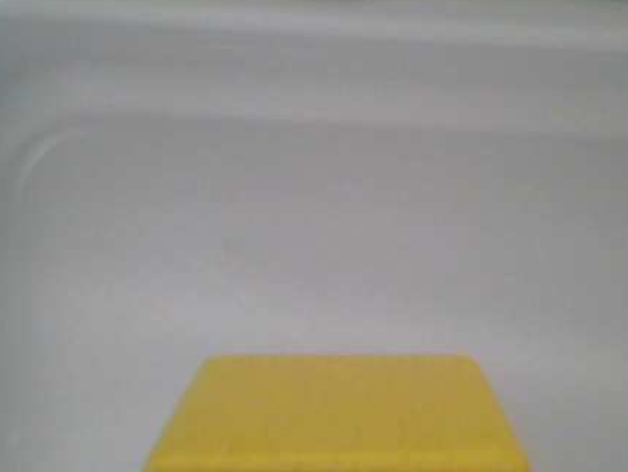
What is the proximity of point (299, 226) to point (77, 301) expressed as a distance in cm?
12.3

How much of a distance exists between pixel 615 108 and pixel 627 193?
45 millimetres

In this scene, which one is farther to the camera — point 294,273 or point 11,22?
point 294,273

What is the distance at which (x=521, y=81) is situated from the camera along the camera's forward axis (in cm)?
45.4

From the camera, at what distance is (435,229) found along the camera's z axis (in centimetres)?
46.9

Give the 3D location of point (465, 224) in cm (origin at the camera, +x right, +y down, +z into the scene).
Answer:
(7.9, -0.6, 46.8)

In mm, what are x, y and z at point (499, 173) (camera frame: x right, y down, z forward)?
(96, -33, 463)

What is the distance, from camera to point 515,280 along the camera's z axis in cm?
47.2

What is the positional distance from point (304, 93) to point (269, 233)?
0.07 metres

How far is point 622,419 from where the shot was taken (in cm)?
48.2

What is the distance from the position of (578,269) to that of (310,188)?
0.15 meters

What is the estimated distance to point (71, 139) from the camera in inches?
18.39

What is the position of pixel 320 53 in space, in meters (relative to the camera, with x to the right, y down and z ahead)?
(0.003, -0.092, 0.454)

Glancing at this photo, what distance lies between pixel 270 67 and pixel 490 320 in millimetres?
176

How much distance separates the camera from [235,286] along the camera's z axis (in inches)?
18.75

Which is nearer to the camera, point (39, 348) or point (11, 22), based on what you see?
point (11, 22)

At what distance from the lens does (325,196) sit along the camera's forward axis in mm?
468

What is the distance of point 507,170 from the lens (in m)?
0.46

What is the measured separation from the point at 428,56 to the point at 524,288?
13.1 cm

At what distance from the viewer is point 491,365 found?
0.48 meters

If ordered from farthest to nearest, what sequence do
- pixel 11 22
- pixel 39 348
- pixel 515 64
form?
pixel 39 348
pixel 515 64
pixel 11 22

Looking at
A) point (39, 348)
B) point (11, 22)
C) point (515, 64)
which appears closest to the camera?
point (11, 22)
